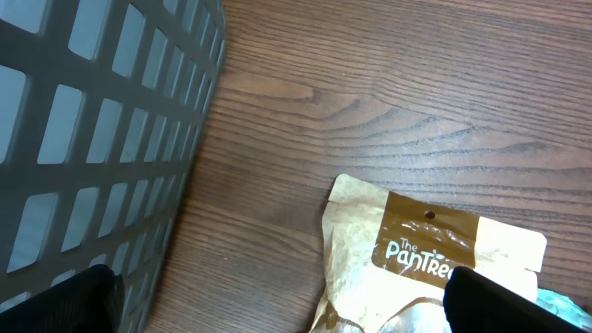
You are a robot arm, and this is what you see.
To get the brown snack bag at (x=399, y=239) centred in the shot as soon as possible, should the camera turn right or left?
Right.
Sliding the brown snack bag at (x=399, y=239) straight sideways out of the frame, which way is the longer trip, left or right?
Left.
